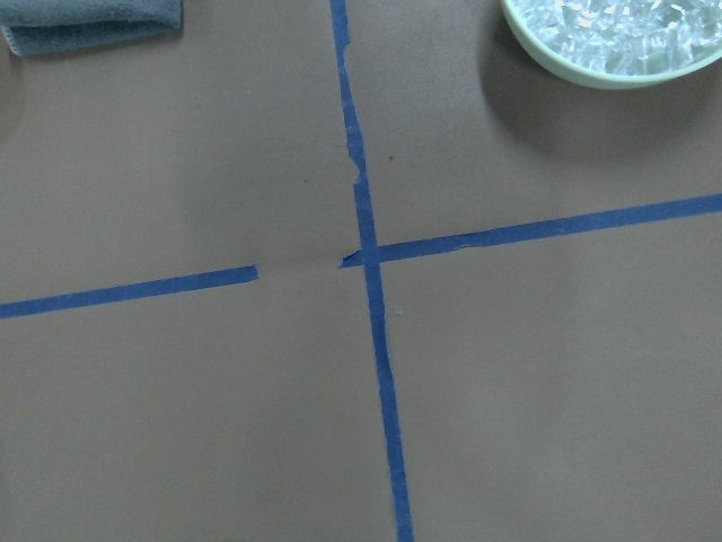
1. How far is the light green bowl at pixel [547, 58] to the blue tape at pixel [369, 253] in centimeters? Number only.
14.3
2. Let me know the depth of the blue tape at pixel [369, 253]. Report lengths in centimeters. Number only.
32.0
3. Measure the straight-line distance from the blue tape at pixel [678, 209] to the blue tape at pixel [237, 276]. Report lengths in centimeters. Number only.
26.5
